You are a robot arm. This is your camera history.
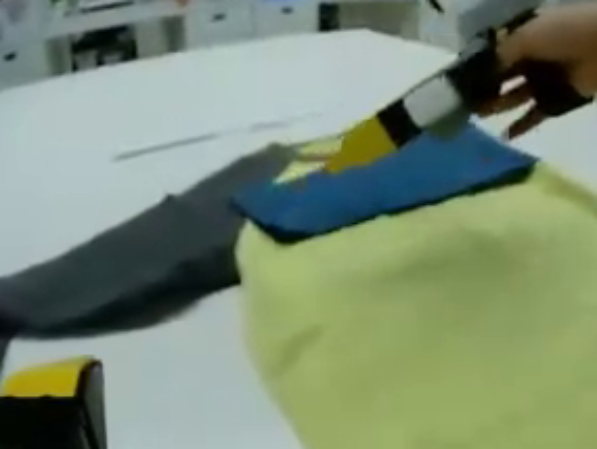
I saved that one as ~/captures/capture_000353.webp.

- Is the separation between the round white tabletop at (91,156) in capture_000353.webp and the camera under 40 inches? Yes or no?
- Yes.
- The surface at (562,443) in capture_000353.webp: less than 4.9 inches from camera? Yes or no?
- No.
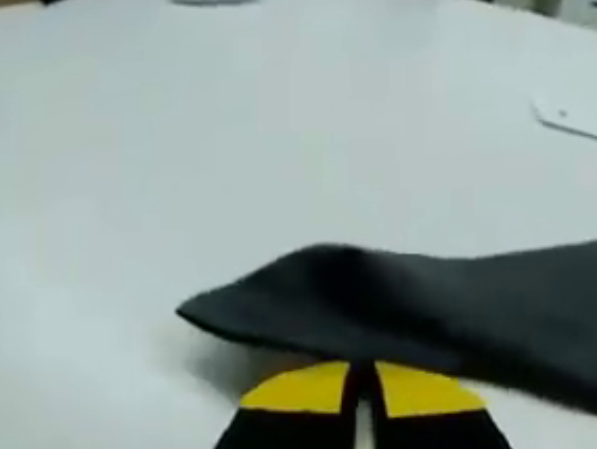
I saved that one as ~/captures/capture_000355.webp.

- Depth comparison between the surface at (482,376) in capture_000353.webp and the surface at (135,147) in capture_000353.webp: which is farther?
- The surface at (135,147) in capture_000353.webp.
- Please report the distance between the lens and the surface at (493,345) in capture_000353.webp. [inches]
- 10 inches.
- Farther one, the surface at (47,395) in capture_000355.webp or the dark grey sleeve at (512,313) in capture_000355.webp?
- The dark grey sleeve at (512,313) in capture_000355.webp.
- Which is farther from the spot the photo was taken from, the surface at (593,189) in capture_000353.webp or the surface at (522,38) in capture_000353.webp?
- The surface at (593,189) in capture_000353.webp.
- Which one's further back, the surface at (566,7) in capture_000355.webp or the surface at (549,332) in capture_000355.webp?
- The surface at (566,7) in capture_000355.webp.
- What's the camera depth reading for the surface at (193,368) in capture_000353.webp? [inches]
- 10 inches.
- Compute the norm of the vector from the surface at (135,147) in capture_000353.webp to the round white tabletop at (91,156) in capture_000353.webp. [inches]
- 2 inches.
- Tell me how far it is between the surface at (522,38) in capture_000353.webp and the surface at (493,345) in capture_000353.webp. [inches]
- 8 inches.
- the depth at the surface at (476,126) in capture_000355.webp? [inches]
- 13 inches.
